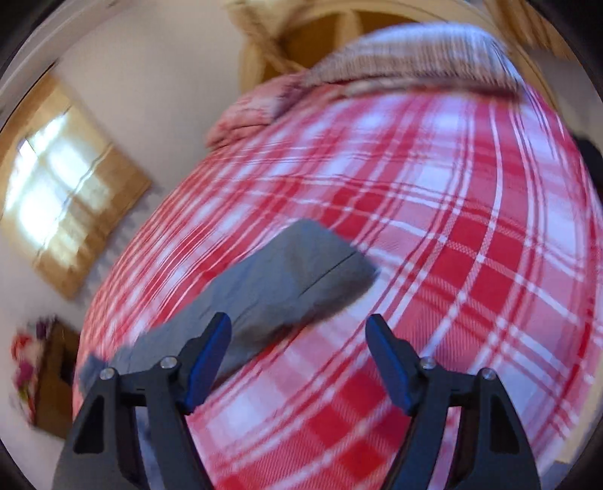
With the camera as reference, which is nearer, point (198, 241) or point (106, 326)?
point (198, 241)

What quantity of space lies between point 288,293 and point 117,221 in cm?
215.3

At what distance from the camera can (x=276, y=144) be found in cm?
59.5

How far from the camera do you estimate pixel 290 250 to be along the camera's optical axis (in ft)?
0.82

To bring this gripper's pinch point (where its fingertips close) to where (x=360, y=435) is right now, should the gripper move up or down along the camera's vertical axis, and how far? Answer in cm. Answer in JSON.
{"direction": "down", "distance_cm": 9.0}

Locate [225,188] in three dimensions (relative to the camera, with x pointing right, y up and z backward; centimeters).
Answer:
(-19.0, 18.7, -59.3)

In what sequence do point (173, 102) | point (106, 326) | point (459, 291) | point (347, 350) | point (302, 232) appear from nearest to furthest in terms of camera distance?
point (459, 291) < point (347, 350) < point (302, 232) < point (106, 326) < point (173, 102)

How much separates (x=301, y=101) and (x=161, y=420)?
3.537 feet

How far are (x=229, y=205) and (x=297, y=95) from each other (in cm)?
72.4

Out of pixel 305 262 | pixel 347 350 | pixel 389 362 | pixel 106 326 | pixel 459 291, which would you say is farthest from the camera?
pixel 106 326

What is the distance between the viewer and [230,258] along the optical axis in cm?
35.6

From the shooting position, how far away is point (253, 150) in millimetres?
678

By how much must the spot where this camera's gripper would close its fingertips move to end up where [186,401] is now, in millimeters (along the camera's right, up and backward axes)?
(-36, -11, 71)

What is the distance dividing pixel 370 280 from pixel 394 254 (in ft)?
0.11

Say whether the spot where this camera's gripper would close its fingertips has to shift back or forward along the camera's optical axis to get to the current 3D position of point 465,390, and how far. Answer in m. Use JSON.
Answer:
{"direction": "back", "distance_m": 0.077}

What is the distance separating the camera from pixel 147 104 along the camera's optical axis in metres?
1.42

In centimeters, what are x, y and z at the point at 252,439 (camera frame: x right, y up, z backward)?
(-3.9, -16.7, -16.0)

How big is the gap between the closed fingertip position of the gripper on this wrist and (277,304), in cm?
8.8

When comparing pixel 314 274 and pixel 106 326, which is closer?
pixel 314 274

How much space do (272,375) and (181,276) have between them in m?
0.32

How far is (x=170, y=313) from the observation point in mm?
364

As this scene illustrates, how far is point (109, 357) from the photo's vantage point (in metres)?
0.43

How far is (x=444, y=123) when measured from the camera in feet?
0.85

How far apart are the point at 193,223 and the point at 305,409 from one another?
0.54 metres

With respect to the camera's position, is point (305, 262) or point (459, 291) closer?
point (459, 291)

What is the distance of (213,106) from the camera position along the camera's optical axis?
179.5 centimetres

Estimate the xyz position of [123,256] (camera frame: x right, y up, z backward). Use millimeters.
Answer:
(-936, 0, -1005)
